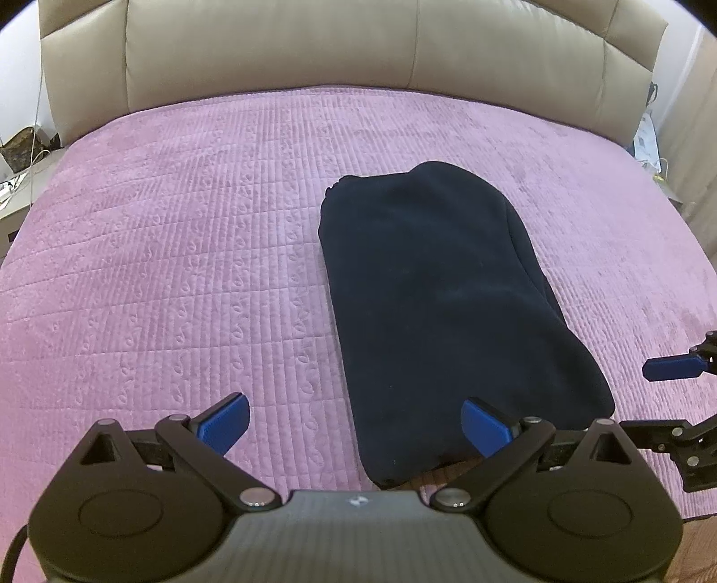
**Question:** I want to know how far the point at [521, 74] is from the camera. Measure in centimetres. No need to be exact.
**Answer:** 61

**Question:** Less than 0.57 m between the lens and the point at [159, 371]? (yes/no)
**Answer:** Yes

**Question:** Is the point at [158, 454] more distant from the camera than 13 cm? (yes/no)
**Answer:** No

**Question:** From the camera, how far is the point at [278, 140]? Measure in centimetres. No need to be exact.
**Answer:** 50

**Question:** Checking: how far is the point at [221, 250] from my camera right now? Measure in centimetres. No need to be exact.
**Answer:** 38

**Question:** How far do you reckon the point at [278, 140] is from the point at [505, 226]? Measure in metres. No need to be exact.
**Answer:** 0.40

